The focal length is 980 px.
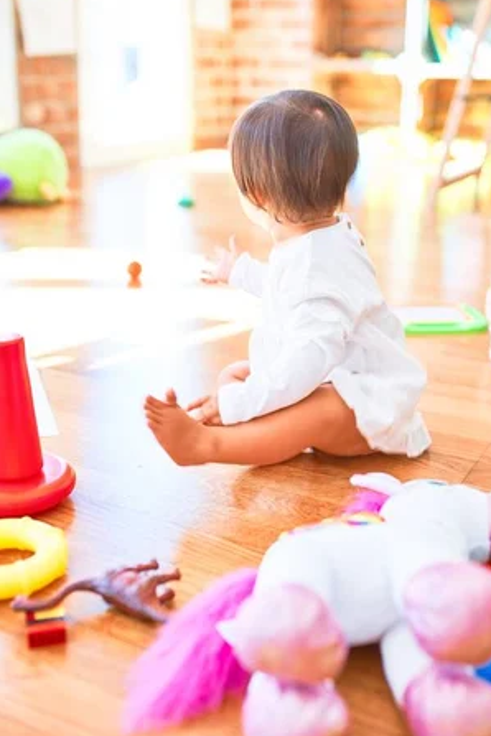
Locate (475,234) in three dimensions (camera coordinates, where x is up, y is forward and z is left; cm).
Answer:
(33, 244, -58)

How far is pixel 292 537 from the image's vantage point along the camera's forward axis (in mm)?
760

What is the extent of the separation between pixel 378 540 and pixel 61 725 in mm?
261

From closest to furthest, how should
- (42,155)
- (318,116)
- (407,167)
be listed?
(318,116) < (42,155) < (407,167)

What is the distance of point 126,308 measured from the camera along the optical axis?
1.73 meters

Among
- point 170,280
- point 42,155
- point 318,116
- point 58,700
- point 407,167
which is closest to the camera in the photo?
point 58,700

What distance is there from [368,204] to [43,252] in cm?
107

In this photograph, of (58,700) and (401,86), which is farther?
(401,86)

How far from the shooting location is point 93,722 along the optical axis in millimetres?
689

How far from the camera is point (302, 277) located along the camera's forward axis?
103cm

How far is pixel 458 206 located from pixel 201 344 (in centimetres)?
157

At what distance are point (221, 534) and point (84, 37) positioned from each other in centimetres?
288

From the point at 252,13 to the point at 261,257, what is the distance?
2.44 m

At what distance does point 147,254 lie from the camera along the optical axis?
7.15 feet

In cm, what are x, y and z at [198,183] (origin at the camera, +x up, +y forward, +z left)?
(61, 326, 16)

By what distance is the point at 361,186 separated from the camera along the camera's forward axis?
3.20 meters

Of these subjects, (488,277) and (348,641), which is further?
(488,277)

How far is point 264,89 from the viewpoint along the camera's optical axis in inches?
167

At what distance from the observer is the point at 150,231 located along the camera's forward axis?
96.4 inches

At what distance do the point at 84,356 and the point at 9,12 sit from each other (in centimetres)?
197

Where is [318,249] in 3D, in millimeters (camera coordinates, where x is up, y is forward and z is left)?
(125, 1034, -77)

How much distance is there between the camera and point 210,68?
416 cm

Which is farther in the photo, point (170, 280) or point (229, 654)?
point (170, 280)
